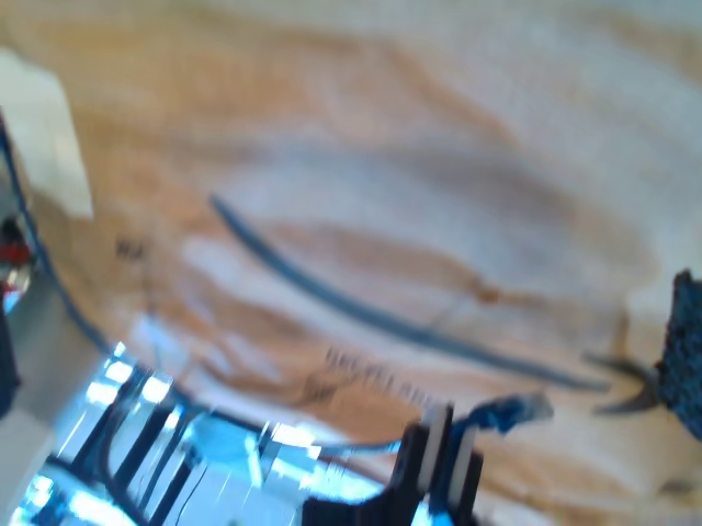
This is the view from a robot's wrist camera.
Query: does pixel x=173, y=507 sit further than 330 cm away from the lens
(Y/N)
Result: N.
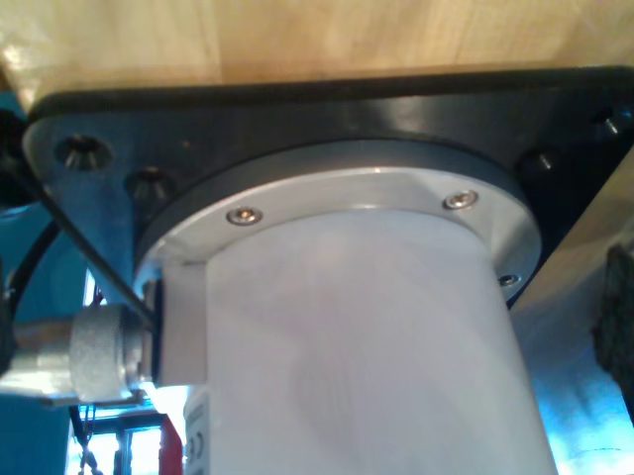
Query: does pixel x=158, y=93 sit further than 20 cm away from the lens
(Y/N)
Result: N.
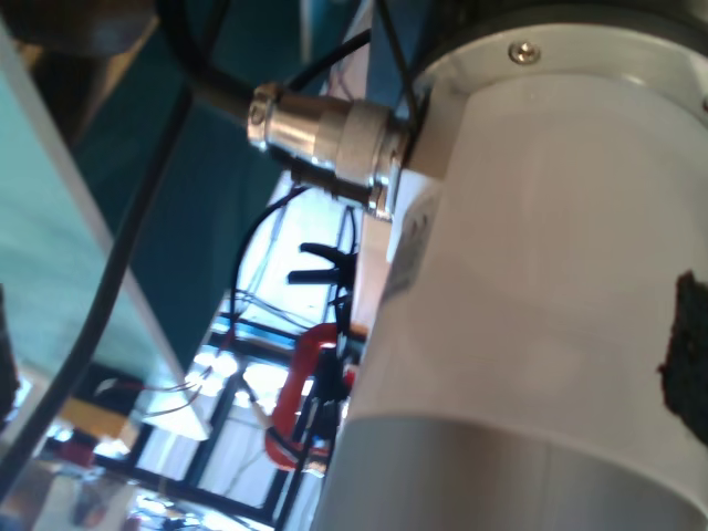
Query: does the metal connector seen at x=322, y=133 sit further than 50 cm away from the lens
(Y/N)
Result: N.
